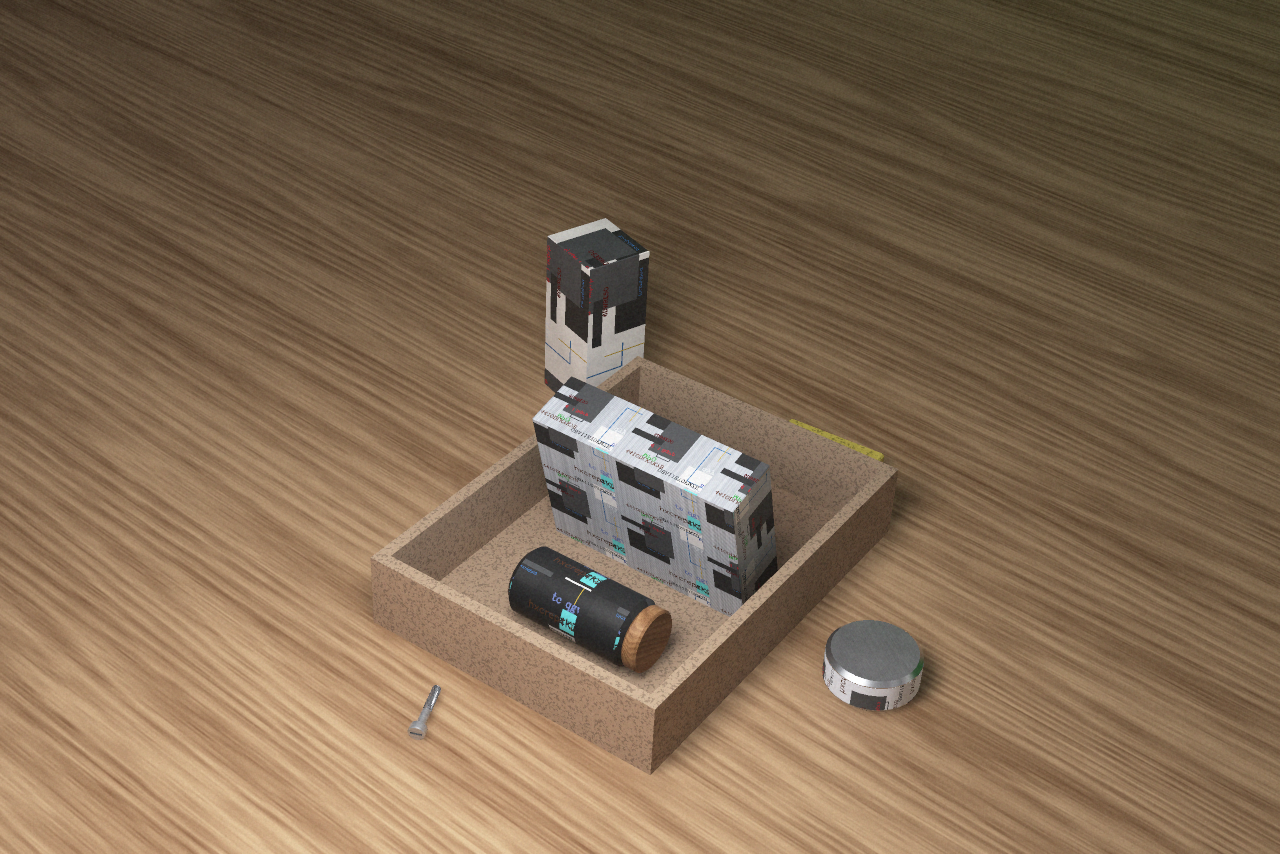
dist the point at (780, 625) to the bolt at (419, 725)?
=> 0.33 metres
How far away from the viewer does the box at (593, 303) sit?
=> 1.84 metres
farther from camera: the point at (799, 517) than the bolt at (419, 725)? Reply YES or NO.
=> YES
For this image, is the can at (872, 665) less than 4 metres away from the camera? Reply YES or NO.
=> YES
What's the camera depth reading for the jar at (589, 609)?
=> 1.60 metres
At what distance from the camera does the point at (537, 232) appear?
=> 2.22 metres
